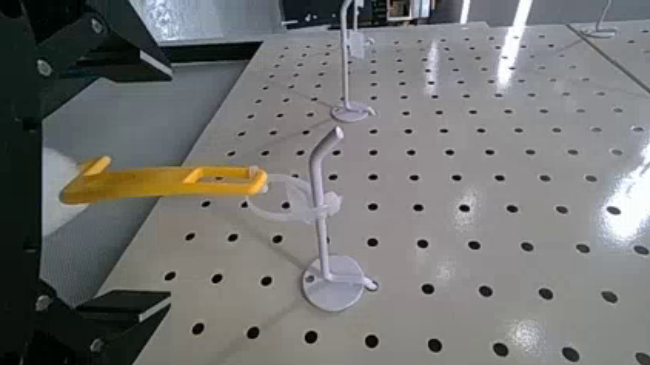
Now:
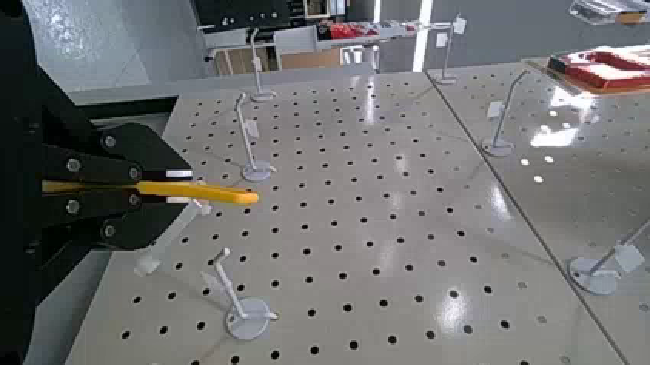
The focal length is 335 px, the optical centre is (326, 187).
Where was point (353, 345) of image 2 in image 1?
[499, 349]
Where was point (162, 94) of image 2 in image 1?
[244, 40]
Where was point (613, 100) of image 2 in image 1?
out of view
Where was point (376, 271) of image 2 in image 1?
[527, 247]
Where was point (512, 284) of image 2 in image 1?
out of view
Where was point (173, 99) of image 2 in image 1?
[256, 45]
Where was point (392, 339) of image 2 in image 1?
[567, 353]
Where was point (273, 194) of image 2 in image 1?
[370, 138]
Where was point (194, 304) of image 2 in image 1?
[261, 252]
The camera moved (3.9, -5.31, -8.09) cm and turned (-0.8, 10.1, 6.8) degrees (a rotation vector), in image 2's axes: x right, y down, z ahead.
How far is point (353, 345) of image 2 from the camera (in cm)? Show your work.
Match in image 1: (499, 349)
Lens distortion: small
With the camera's turn undone = (499, 349) rotated by (0.8, -10.1, -6.8) degrees = (445, 315)
Parallax in x = 445 - 353 = 92 px
Pixels from centre = 445 - 326 = 119 px
Depth = (focal length · move right - pixels from centre · move ahead) / parallax = (335 · 3.9 - 119 · (-8.09)) / 92 = (1306.5 - (-962.71)) / 92 = 2269.21 / 92 = 24.7 cm
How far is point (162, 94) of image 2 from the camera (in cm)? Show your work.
Match in image 1: (244, 40)
Lens distortion: small
With the camera's turn undone = (244, 40) rotated by (0.8, -10.1, -6.8) degrees = (158, 39)
Parallax in y = 39 - 94 = -55 px
Pixels from centre = 39 - 187 = -148 px
Depth = (focal length · move down - pixels from centre · move ahead) / parallax = (335 · (-5.31) - (-148) · (-8.09)) / (-55) = (-1778.85 - 1197.32) / (-55) = -2976.17 / (-55) = 54.1 cm
